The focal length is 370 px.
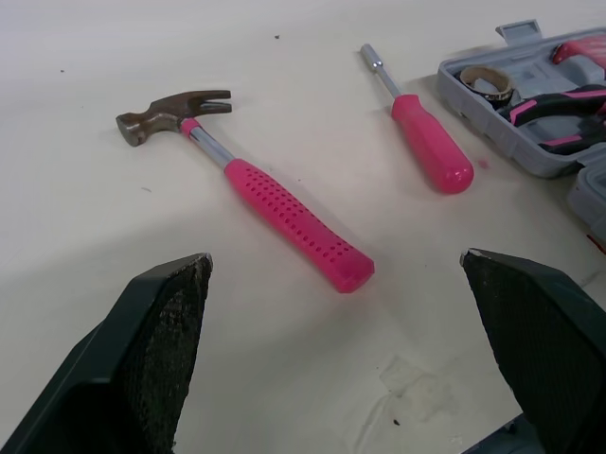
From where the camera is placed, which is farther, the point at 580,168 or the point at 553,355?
the point at 580,168

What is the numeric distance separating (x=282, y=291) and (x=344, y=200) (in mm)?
63

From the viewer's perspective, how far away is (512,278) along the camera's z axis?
8.0cm

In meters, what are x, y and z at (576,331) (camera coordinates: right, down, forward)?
(0.045, 0.017, 0.062)

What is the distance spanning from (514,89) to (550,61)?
0.067m

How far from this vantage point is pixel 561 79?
0.279m

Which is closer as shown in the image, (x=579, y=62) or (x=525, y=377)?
(x=525, y=377)

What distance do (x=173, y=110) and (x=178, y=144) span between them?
0.020 meters

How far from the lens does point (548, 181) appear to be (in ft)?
0.728

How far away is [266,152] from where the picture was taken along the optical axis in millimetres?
215

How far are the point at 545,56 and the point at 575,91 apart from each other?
0.054 m

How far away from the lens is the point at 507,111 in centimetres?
24.3

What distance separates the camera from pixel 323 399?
143 millimetres

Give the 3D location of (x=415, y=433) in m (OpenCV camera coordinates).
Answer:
(0.040, 0.077, 0.140)

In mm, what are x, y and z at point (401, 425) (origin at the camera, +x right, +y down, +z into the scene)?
(35, 75, 141)

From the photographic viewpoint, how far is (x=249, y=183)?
188 mm

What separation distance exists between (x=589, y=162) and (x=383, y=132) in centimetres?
11.7

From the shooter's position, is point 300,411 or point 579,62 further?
point 579,62

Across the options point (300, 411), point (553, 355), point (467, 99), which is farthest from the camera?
point (467, 99)

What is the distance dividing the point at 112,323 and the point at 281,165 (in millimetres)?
157

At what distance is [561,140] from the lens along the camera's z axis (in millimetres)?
224

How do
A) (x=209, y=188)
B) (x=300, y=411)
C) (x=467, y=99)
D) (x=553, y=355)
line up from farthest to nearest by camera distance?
1. (x=467, y=99)
2. (x=209, y=188)
3. (x=300, y=411)
4. (x=553, y=355)

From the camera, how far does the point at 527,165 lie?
0.732 feet
